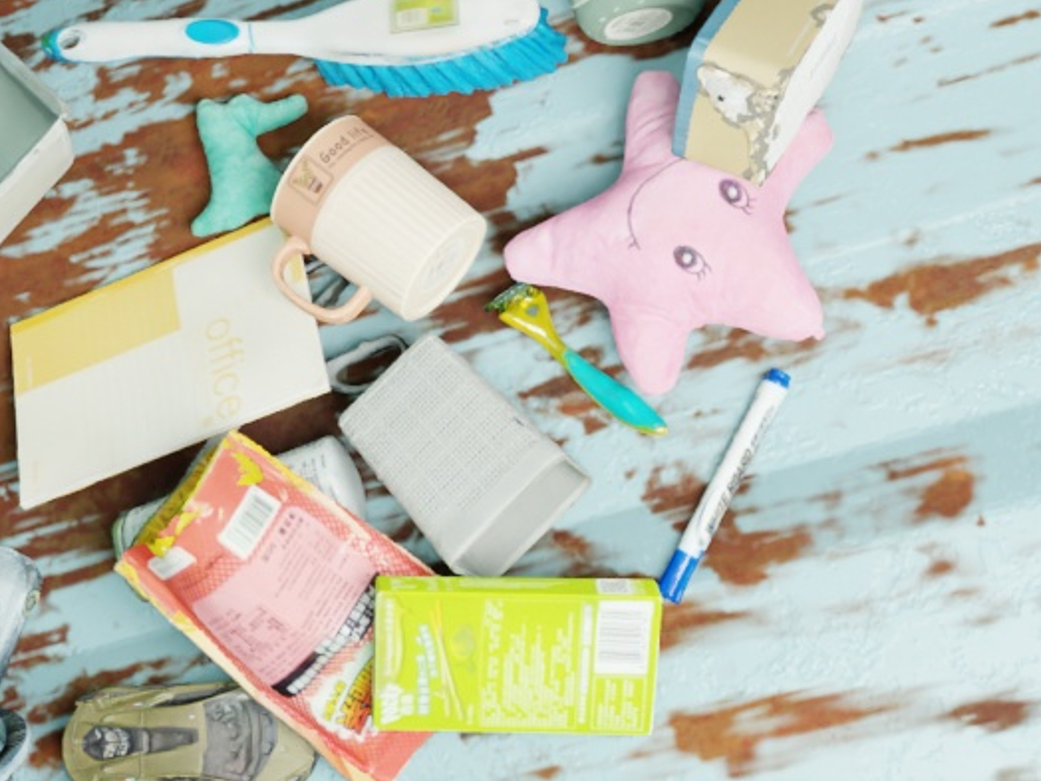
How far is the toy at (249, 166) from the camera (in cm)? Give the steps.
Edges: (236, 94), (235, 229)
Actual size ≈ 8.7 cm
Size in pixels = √((236 − 235)² + (229 − 94)²) = 135 px
Focal length ≈ 1820 px
Distance = focal length × actual size ÷ size in pixels = 1820 × 8.7 ÷ 135 = 117.3 cm
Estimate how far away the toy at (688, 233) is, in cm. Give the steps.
Edges: (504, 266), (801, 266)
Actual size ≈ 17.1 cm
Size in pixels = 801 − 504 = 297 px
Distance = focal length × actual size ÷ size in pixels = 1820 × 17.1 ÷ 297 = 104.8 cm
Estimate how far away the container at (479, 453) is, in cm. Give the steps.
Edges: (379, 376), (537, 541)
Actual size ≈ 13.2 cm
Size in pixels = √((537 − 379)² + (541 − 376)²) = 228 px
Distance = focal length × actual size ÷ size in pixels = 1820 × 13.2 ÷ 228 = 105.4 cm
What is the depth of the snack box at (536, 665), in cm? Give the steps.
Edges: (372, 656), (659, 660)
Actual size ≈ 15.8 cm
Size in pixels = √((659 − 372)² + (660 − 656)²) = 287 px
Distance = focal length × actual size ÷ size in pixels = 1820 × 15.8 ÷ 287 = 100.2 cm
